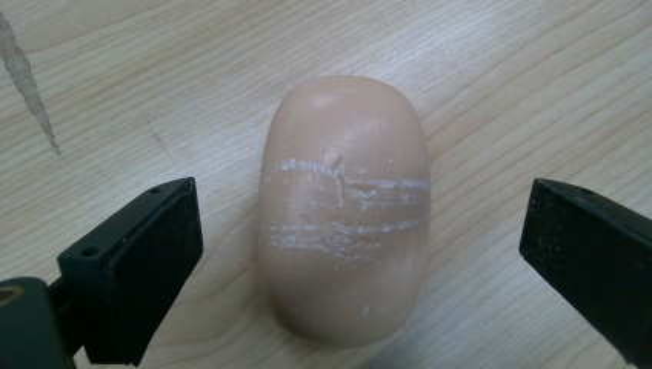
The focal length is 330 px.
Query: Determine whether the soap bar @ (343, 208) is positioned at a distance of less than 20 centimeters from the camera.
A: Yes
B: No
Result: A
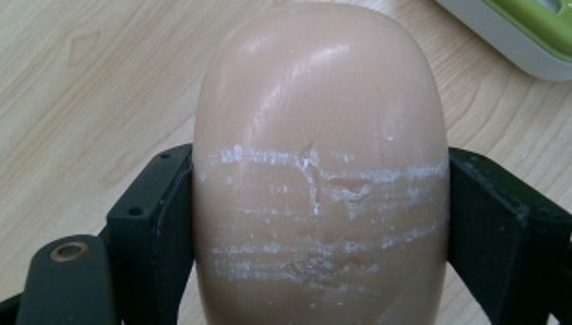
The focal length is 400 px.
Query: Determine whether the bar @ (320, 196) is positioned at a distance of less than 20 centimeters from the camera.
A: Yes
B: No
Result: A
